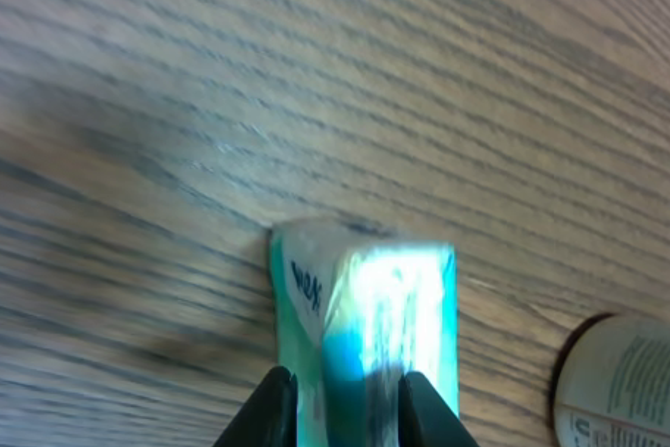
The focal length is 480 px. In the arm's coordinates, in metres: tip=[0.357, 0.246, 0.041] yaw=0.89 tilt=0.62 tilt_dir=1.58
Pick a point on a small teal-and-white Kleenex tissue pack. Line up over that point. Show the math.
Small teal-and-white Kleenex tissue pack: pixel (363, 280)
Spot straight below the gripper: (360, 395)
Offset right in the image ≈ -0.002 m
Offset up in the image ≈ 0.025 m
Image right, in the arm's axes = (cos(yaw), sin(yaw)) = (cos(0.89), sin(0.89)) = (0.629, 0.777)
Image up, in the arm's axes = (-sin(yaw), cos(yaw)) = (-0.777, 0.629)
Move = offset right · image right + offset up · image up = -0.002 · (0.629, 0.777) + 0.025 · (-0.777, 0.629) = (-0.021, 0.014) m
Goal = tip + move = (0.357, 0.246) + (-0.021, 0.014) = (0.336, 0.260) m
Distance to move = √((-0.021)² + 0.014²) = 0.025 m
Lined up before moving (within 0.02 m)? 0.025 ≥ 0.02, so no
